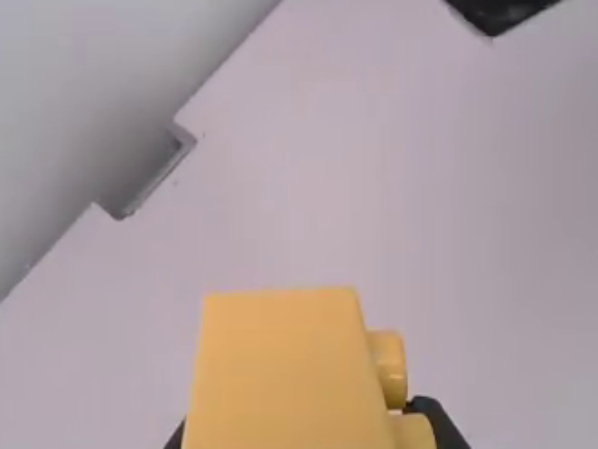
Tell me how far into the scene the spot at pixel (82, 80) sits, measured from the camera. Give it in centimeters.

40.2 centimeters.

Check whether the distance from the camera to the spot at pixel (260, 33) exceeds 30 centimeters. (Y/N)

Y.

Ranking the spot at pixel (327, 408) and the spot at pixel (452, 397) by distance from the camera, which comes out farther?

The spot at pixel (452, 397).

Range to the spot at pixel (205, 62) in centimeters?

45.3 centimeters.

